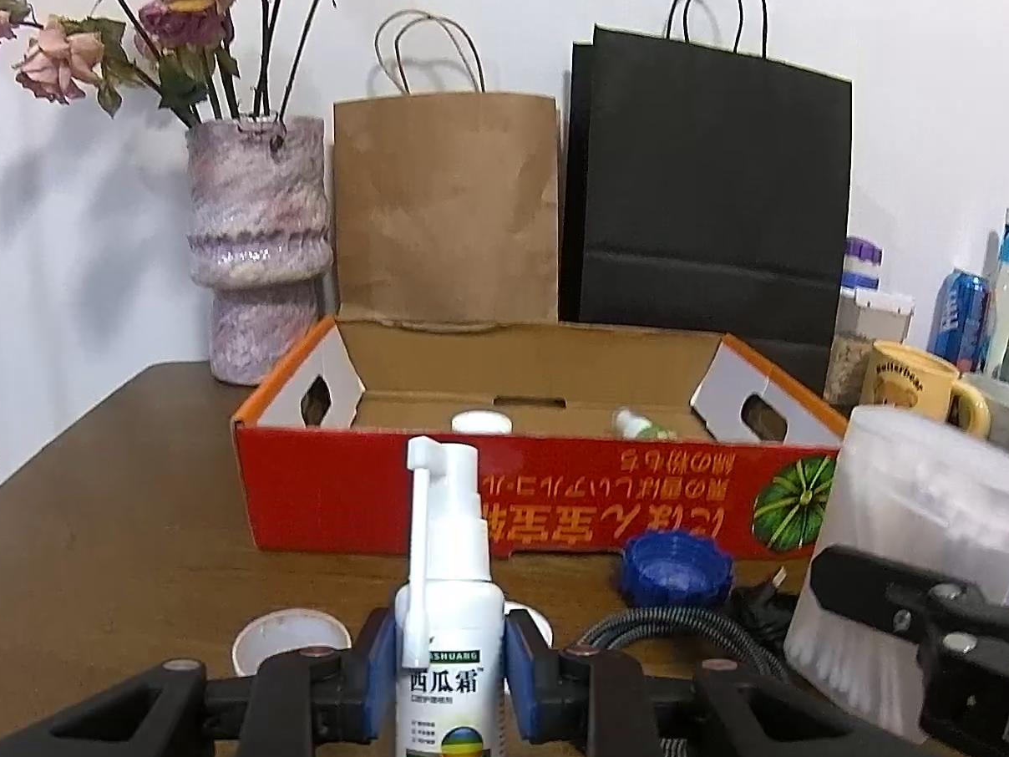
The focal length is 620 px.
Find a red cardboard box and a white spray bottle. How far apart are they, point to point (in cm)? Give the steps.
Red cardboard box: pixel (322, 435), depth ~ 28.1 cm
White spray bottle: pixel (448, 608), depth ~ 14.1 cm
Difference across the image ~ 7.5 cm
Depth difference = 28.1 - 14.1 = 14.0 cm
Total distance = sqrt(difference across the image**2 + depth difference**2) = sqrt(7.5**2 + 14.0**2) = 15.9 cm
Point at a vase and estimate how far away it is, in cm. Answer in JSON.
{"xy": [257, 235], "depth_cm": 47.5}
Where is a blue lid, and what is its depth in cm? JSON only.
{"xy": [666, 567], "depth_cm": 28.3}
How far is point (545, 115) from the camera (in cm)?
49.5
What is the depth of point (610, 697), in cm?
8.7
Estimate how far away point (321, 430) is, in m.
0.282
